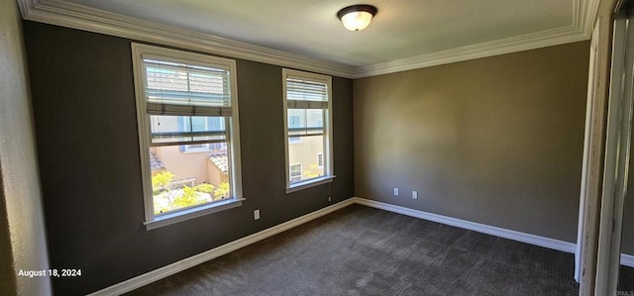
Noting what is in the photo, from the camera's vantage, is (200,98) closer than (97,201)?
No

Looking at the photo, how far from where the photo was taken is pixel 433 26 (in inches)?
108

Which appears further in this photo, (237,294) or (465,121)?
(465,121)

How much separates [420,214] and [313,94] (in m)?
2.49

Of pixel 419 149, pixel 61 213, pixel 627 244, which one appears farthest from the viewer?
pixel 419 149

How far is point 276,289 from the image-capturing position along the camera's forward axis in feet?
8.27

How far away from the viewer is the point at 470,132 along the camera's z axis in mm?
3680

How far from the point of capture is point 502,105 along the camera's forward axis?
340 cm

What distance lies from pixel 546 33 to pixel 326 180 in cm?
330

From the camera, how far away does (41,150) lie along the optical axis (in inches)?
82.4

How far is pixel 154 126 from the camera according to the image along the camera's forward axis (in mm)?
2684

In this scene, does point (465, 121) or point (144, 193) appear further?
point (465, 121)

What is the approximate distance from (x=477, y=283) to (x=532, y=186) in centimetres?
153

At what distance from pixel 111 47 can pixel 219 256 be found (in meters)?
2.34

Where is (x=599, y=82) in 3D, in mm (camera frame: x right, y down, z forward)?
(1795, -415, 1747)

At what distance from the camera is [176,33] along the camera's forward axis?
8.82 ft

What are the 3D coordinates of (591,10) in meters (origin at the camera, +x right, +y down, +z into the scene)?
(2.22, -1.11, 2.23)

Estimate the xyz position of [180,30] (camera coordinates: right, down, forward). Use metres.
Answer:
(-1.33, -1.15, 2.70)

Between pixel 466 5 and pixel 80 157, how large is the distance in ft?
11.2

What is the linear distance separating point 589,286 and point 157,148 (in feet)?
11.8

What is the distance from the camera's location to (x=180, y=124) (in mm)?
2848

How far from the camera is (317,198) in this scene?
4.41 meters

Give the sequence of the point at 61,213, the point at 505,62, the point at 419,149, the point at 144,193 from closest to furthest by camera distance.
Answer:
the point at 61,213
the point at 144,193
the point at 505,62
the point at 419,149
